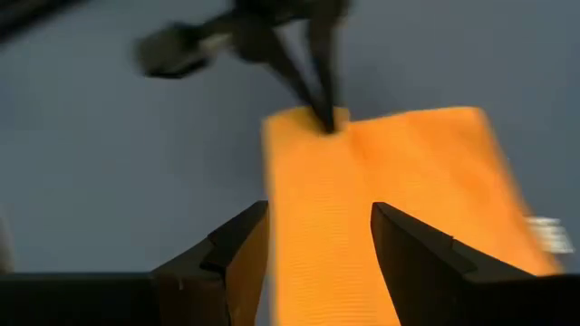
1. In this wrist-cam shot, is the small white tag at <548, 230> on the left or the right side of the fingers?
Right.
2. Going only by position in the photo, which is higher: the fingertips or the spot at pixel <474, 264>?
The fingertips.
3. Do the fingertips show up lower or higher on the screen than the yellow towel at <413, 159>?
Lower.
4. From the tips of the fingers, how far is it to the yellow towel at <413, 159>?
Roughly 13.6 centimetres.
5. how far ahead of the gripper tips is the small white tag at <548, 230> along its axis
Roughly 6.0 centimetres.
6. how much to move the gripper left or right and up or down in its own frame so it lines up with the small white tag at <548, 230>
15.0 centimetres right; 4.6 centimetres down.
